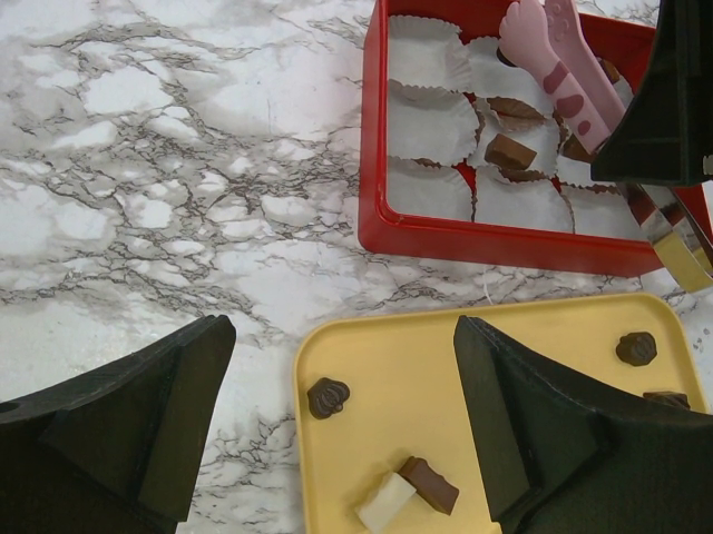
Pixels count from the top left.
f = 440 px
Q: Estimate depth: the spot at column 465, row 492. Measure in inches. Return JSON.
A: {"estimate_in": 11.2}
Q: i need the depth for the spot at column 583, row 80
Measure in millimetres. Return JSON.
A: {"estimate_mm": 287}
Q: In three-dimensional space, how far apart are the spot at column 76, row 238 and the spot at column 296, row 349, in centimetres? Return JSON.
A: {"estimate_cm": 16.0}
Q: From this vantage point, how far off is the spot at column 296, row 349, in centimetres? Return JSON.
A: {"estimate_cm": 29.0}
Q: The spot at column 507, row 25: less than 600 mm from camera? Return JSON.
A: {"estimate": true}
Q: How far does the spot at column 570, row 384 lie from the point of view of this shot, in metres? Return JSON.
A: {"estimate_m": 0.087}
